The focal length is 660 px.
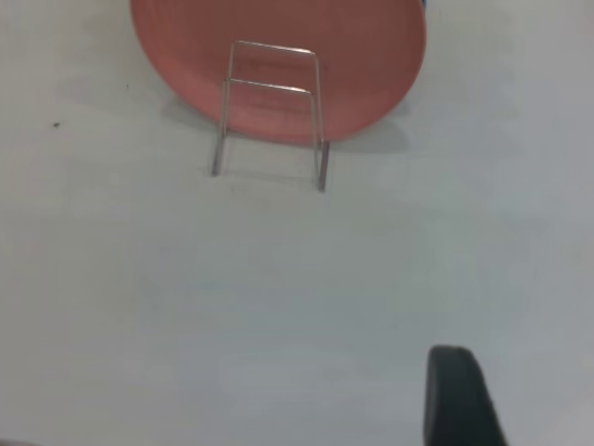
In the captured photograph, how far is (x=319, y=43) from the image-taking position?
50.9 centimetres

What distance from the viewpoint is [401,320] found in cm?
46.1

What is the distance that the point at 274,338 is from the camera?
1.473 feet

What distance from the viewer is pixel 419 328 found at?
1.503 ft

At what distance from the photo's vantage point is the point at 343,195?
1.682ft

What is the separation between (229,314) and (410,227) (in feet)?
0.501

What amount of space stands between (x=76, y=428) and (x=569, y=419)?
316 mm

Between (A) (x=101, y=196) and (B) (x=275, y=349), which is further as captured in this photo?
(A) (x=101, y=196)

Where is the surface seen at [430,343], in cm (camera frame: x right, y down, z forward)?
(9.2, 8.4, 45.3)

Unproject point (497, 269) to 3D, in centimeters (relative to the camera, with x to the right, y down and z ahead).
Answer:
(14.8, 3.4, 48.6)

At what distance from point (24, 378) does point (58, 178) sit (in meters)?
0.156

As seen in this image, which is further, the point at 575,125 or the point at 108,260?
the point at 575,125

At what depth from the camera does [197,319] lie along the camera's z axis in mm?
453

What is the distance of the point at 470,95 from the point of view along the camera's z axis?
1.881 ft

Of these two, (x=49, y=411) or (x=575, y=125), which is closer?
(x=49, y=411)

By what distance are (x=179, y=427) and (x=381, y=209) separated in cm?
21.7

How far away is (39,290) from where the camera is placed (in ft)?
1.507

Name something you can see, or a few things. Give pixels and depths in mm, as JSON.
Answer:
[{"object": "rack", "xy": [274, 86], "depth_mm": 530}]
